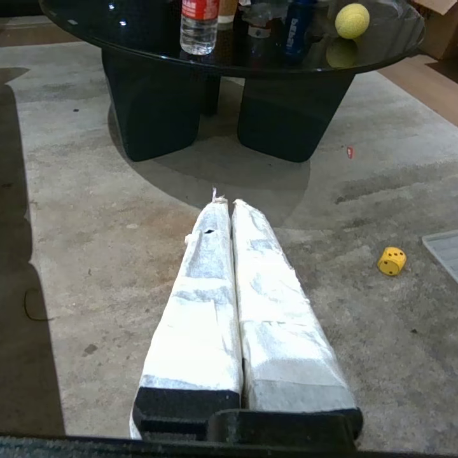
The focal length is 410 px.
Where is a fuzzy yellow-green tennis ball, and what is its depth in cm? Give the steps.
Position in the image: (352, 23)
Edges: (335, 21), (369, 21)
Size in pixels = 369 − 335 = 34 px
Actual size ≈ 6.5 cm
Distance from the camera = focal length × actual size / size in pixels = 410 × 6.5 / 34 = 78.4 cm
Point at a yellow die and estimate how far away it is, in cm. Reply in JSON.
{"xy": [391, 261], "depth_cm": 93.9}
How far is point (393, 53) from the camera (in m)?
0.809
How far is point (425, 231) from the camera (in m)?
1.085
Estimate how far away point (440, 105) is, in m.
1.617
